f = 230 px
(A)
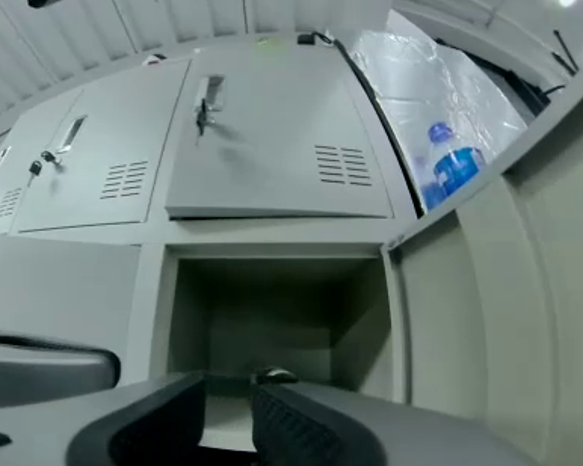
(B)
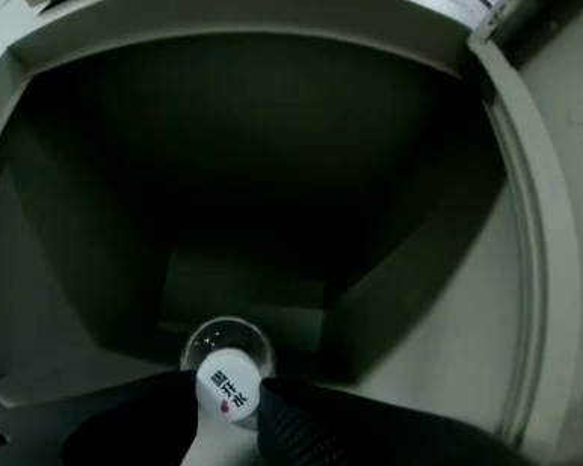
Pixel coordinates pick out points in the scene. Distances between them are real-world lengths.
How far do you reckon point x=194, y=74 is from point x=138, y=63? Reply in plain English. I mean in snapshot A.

Roughly 49.8 in in a straight line.

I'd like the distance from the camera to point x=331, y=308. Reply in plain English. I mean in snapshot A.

Close to 23.2 in.

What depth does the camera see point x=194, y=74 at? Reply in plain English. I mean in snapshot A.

Roughly 15.0 in.

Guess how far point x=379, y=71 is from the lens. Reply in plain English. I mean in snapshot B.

Its depth is about 5.2 in.

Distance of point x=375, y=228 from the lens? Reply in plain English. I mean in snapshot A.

It's about 10.2 in away.

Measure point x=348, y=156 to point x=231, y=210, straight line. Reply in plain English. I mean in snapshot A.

Straight line: 6.5 in.

